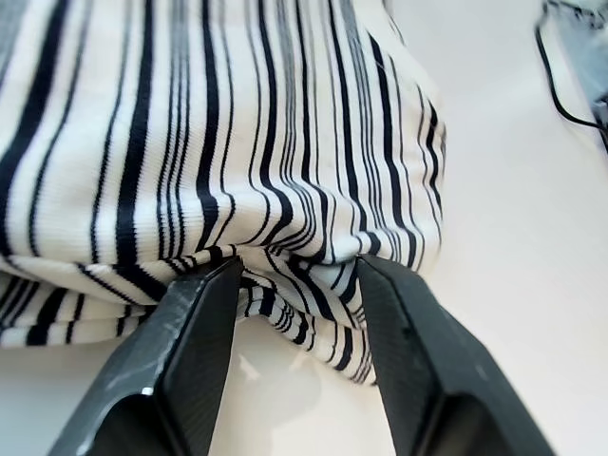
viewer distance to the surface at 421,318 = 6.2 cm
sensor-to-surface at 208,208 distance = 7.7 cm
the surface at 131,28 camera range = 7.6 cm
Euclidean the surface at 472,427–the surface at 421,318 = 2.1 cm
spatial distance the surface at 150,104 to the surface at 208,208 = 3.0 cm
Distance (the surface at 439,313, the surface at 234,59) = 9.4 cm
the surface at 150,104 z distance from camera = 7.4 cm
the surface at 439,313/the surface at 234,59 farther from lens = the surface at 234,59
